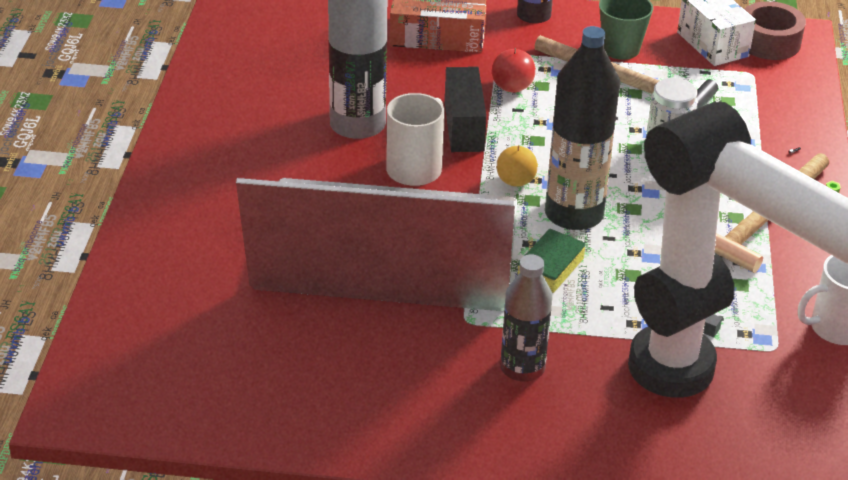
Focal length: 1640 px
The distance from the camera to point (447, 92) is 2.55 m.
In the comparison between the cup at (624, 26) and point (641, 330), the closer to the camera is point (641, 330).
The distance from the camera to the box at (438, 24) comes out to 2.70 m.
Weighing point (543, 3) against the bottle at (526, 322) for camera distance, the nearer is the bottle at (526, 322).
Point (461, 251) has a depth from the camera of 2.14 m.
